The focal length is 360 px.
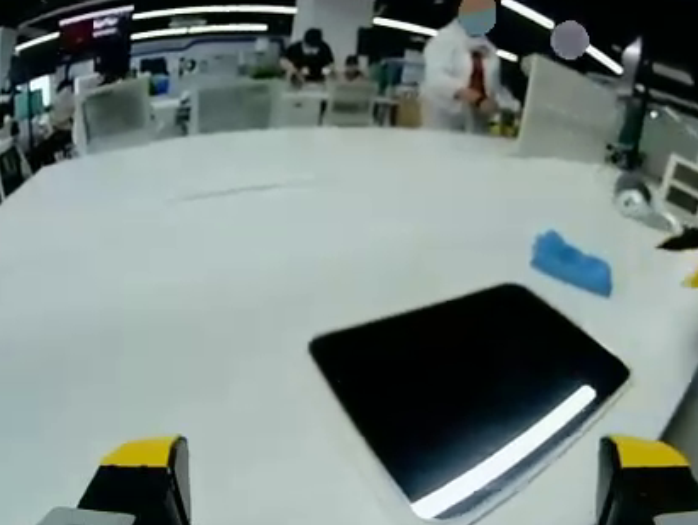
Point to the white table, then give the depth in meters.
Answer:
(162,257), 0.364 meters

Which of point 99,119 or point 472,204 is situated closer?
point 472,204

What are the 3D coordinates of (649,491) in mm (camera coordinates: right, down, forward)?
(78, 60, 55)

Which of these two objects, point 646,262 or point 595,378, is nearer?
point 595,378

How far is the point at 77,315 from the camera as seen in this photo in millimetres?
266

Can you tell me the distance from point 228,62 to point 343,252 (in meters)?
5.018

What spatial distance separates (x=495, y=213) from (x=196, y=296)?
0.465 metres

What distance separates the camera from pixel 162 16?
3.894 meters

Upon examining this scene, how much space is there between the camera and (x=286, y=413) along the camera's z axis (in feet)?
0.681

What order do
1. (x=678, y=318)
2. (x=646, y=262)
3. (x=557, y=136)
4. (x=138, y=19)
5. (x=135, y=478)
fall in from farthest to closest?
(x=138, y=19)
(x=557, y=136)
(x=646, y=262)
(x=678, y=318)
(x=135, y=478)

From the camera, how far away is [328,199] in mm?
539

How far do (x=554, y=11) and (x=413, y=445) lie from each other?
547.1 cm

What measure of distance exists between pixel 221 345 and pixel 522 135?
45.09 inches

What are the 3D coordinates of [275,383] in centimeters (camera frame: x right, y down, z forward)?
(-5.0, 8.0, 22.9)

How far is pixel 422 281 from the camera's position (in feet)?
1.156

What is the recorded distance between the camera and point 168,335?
259 millimetres

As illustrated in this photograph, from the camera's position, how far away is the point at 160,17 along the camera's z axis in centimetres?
389.6

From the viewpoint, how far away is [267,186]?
0.585 metres
